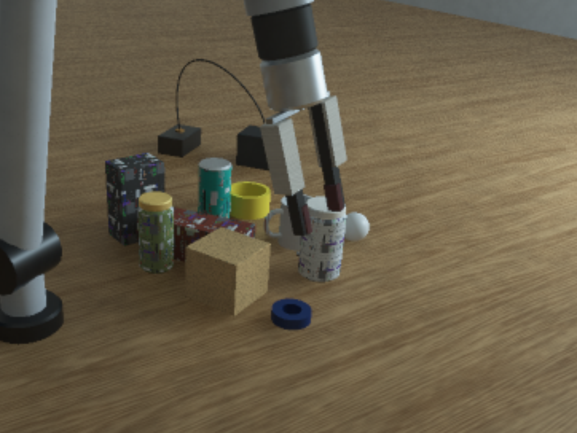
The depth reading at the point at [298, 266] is 1219 mm.
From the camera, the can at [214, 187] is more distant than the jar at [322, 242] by 187 mm.
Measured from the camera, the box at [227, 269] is 1057 mm away.
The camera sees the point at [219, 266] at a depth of 1064 mm.
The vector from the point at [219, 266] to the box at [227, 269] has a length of 15 mm.
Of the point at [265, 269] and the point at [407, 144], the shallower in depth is the point at [265, 269].
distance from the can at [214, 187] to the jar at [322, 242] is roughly 296 mm
